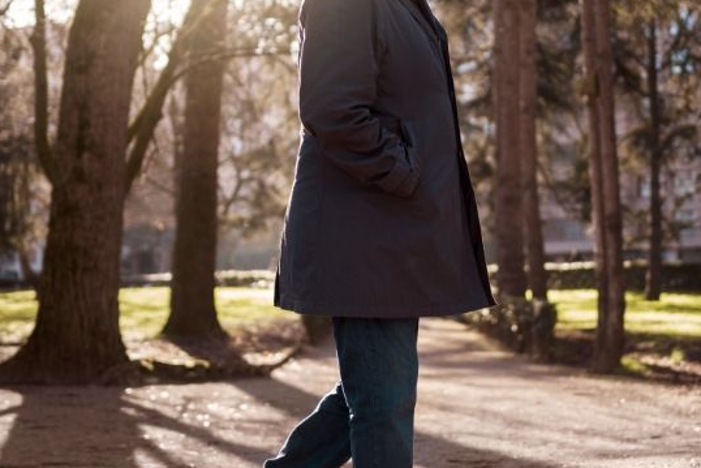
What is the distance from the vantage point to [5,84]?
1493 inches

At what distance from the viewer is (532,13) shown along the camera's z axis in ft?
81.8

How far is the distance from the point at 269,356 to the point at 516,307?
483cm

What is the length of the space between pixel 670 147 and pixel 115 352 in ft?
94.4

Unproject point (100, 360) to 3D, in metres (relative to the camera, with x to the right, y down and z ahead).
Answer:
(-2.54, 1.29, 14.47)

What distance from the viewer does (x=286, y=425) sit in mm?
11242

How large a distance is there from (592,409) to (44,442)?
490 centimetres

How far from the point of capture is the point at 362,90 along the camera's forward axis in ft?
14.0

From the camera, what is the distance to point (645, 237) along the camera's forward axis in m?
44.1

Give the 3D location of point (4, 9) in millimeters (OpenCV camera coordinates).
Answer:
(-4648, -3025, 19004)

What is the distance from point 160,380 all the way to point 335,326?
10.8 metres

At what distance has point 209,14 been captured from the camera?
17.1 meters

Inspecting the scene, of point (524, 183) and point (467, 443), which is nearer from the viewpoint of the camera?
point (467, 443)

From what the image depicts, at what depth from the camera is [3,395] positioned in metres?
13.1

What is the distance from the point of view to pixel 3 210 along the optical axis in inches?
1627

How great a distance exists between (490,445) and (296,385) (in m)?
5.88

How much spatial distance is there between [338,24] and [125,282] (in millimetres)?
63629

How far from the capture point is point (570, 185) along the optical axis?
44.2m

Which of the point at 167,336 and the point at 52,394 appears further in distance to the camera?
the point at 167,336

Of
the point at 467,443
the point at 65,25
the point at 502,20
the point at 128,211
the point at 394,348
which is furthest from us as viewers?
the point at 128,211

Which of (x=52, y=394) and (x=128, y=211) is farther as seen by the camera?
(x=128, y=211)

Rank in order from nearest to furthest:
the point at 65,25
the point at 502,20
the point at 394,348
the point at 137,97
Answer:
the point at 394,348 < the point at 65,25 < the point at 502,20 < the point at 137,97

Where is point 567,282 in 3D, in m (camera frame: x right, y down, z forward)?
(8.65, 1.93, 55.06)
